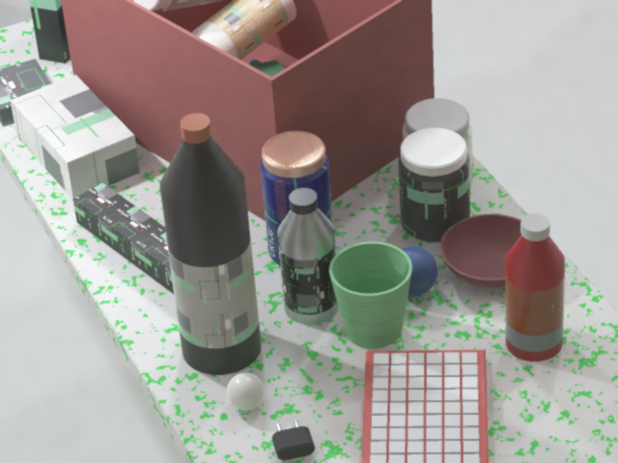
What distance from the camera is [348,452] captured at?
2168 millimetres

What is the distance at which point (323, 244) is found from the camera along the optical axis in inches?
88.87

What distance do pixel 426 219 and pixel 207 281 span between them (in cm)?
32.6

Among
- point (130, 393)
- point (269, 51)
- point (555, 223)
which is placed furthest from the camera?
point (555, 223)

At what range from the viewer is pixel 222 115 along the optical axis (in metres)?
2.42

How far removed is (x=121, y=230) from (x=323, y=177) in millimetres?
256

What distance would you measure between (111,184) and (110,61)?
0.497 ft

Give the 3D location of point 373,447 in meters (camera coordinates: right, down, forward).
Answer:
(0.066, 0.222, 2.148)

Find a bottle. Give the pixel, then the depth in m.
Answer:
(210,254), 2.159 m

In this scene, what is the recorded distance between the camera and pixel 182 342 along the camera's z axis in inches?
89.42

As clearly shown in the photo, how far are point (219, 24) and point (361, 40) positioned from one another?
244mm

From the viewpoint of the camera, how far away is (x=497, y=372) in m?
2.25

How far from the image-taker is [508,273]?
86.68 inches

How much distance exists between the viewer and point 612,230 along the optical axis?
11.353ft

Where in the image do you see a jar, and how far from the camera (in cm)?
(434, 182), 235.6 cm

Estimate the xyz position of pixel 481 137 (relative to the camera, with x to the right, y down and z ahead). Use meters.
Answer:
(0.304, -0.166, 3.676)

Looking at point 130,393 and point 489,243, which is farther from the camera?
point 130,393

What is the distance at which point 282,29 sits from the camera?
2.71 metres
